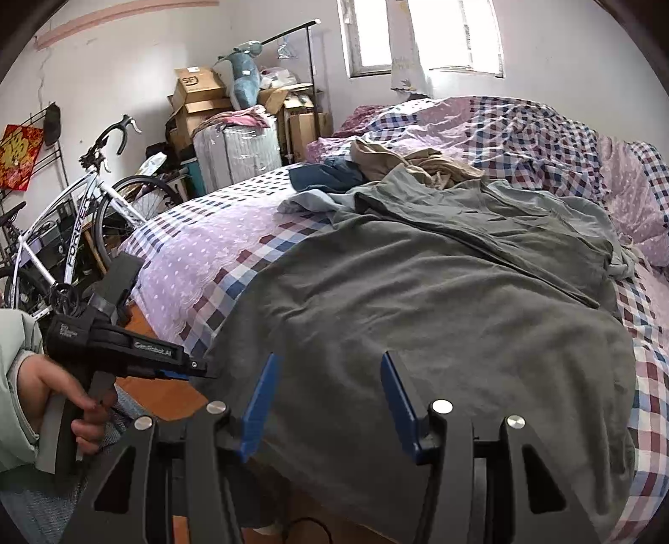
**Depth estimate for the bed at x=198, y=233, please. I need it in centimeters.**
47.5

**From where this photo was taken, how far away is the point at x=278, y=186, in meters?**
0.756

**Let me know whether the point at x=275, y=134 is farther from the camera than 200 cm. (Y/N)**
N

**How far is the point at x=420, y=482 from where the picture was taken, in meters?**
0.130

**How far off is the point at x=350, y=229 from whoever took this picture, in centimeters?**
33.6

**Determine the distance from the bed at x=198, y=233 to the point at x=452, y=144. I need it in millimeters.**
794

